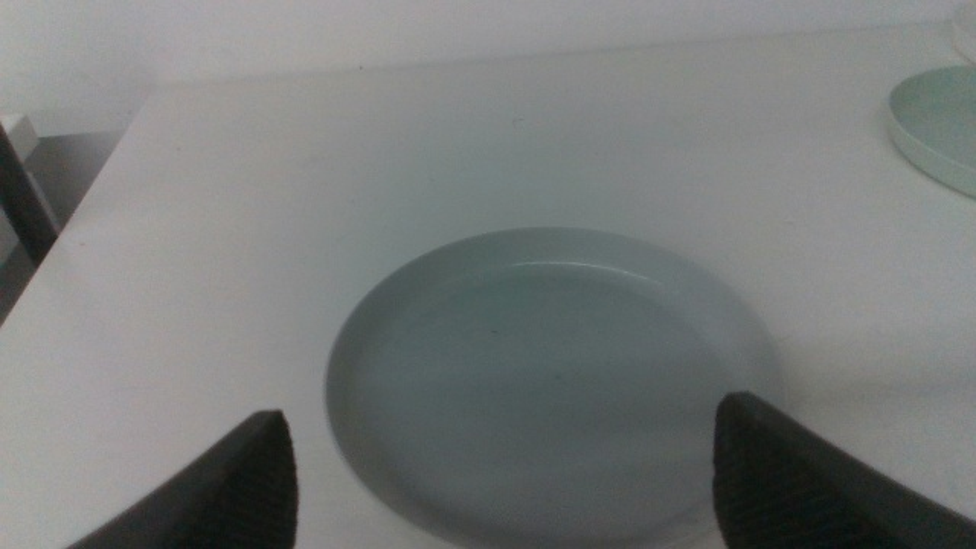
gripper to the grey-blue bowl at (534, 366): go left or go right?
right
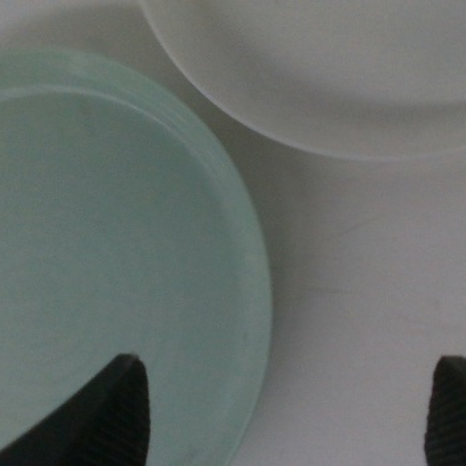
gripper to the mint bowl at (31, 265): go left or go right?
left
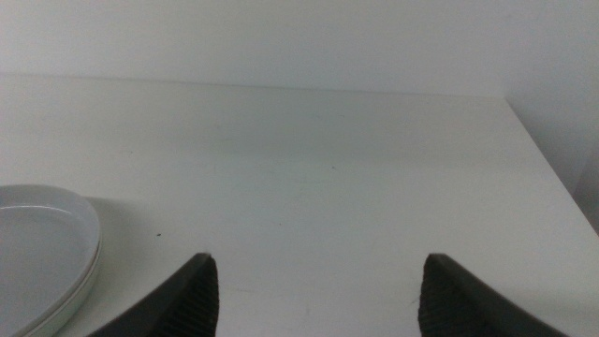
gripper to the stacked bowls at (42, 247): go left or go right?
left
